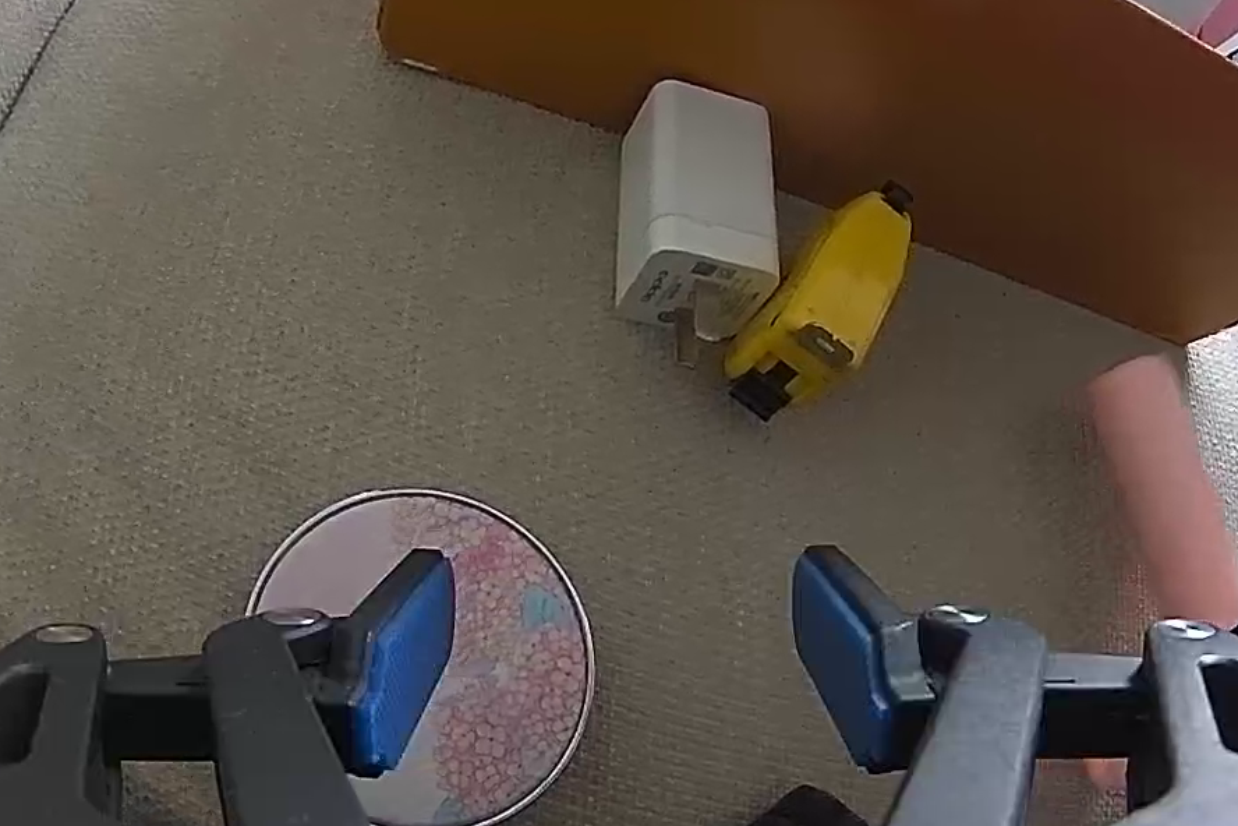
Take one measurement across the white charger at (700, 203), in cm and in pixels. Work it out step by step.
True span ≈ 6.3 cm
Endpoints: (695, 333), (705, 88)
Span in the image = √((705 − 695)² + (333 − 88)²) = 245 px
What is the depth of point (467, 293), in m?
0.249
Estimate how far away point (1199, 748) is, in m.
0.071
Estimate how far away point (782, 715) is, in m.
0.219
